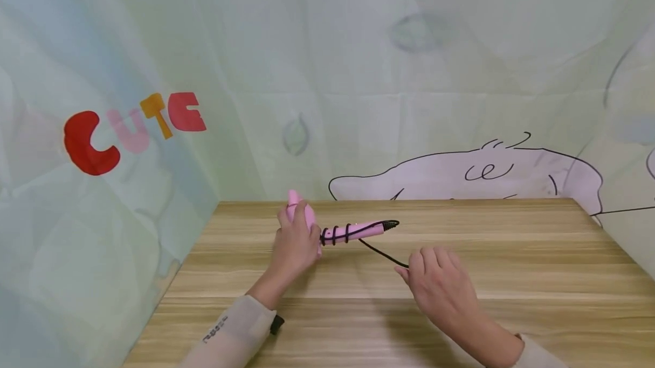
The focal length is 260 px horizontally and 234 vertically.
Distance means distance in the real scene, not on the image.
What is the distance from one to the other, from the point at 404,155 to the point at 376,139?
85 millimetres

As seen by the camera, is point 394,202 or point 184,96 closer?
point 184,96

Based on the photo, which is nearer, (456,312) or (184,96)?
(456,312)

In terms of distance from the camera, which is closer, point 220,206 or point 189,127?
point 189,127

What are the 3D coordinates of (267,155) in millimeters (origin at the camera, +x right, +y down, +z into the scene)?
(-146, -78, 656)

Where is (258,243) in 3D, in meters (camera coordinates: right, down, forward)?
(-0.167, 0.162, 0.653)

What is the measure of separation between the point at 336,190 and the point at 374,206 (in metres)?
0.116

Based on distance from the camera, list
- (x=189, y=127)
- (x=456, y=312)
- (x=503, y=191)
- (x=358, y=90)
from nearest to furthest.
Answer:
(x=456, y=312) < (x=358, y=90) < (x=189, y=127) < (x=503, y=191)

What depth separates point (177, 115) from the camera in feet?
1.917

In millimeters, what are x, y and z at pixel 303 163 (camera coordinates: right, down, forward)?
(-60, -57, 665)

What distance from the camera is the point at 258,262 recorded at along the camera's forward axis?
23.59 inches

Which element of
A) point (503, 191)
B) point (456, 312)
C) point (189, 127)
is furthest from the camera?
point (503, 191)

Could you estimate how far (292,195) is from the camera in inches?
22.29

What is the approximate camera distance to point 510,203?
69.3 cm

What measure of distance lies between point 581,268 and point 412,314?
0.375 metres

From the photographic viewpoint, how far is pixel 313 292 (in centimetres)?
54.0

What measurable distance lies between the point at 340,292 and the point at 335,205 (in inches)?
10.53

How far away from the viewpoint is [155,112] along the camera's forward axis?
0.529 meters

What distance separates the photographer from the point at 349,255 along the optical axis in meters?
0.614

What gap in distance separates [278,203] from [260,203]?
5.1cm

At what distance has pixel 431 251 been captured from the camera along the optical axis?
15.79 inches

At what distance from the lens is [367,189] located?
28.45 inches

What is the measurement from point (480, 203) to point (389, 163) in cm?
29.4
